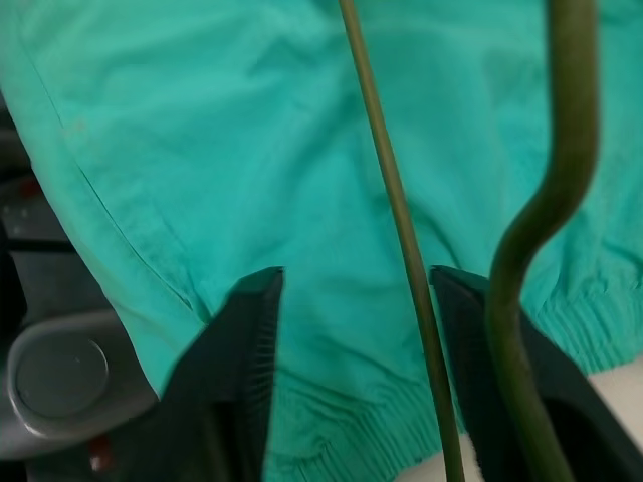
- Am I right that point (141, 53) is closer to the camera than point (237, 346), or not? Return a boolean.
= false
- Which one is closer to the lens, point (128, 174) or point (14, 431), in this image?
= point (128, 174)
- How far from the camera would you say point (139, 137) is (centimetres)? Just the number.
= 16.3
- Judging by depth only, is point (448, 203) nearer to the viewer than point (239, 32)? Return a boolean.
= true
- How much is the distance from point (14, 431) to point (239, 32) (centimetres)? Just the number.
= 28.4
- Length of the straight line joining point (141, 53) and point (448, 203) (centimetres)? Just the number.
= 14.4
